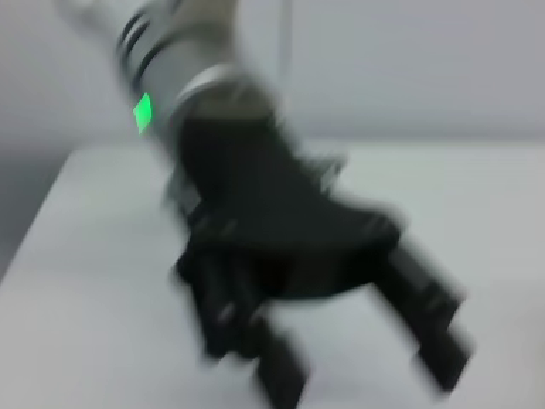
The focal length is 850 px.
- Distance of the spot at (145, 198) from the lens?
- 66.0 centimeters
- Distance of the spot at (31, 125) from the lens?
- 79.2 centimeters
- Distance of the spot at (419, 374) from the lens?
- 45.2 centimeters
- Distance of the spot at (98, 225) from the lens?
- 61.2 centimeters
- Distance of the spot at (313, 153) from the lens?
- 76.4 centimeters
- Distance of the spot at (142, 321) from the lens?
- 49.2 centimeters
